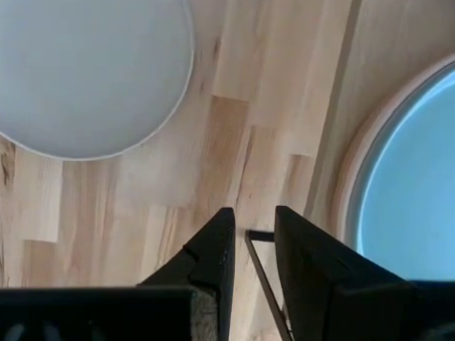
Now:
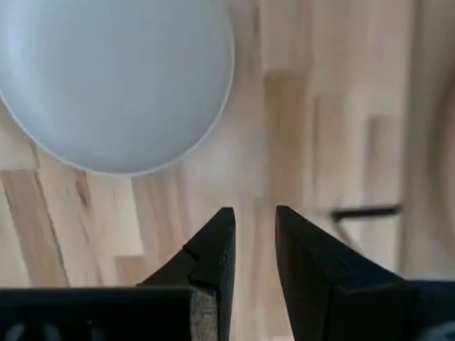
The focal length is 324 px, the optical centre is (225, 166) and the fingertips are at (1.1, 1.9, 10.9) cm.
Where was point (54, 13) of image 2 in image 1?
out of view
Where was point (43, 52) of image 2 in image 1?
out of view
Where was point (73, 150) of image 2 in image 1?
[7, 120]
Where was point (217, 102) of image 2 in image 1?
[164, 111]
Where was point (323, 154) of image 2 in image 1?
[248, 178]
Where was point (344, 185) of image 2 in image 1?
[262, 209]
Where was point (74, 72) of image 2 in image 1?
[27, 43]
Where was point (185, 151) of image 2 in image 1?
[125, 148]
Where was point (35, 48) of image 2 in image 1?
out of view
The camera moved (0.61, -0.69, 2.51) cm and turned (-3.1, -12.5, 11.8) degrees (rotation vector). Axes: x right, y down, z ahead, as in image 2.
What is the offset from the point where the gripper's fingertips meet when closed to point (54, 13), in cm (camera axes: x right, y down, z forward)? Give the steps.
In image 1: out of view, so can't triangulate
Depth by eye ≈ 26.8 cm
Right of the camera ≈ -14.4 cm
Down from the camera ≈ -12.9 cm
Offset = (right, down, depth) − fingertips = (-14.4, -12.9, 26.8) − (1.1, 1.9, 10.9) = (-15.5, -14.8, 15.9) cm
Between the fingers? no
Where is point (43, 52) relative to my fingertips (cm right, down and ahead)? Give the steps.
In image 1: out of view, so can't triangulate
Depth by eye ≈ 27.6 cm
Right of the camera ≈ -15.8 cm
Down from the camera ≈ -9.9 cm
Offset = (right, down, depth) − fingertips = (-15.8, -9.9, 27.6) − (1.1, 1.9, 10.9) = (-16.9, -11.8, 16.7) cm
Between the fingers? no
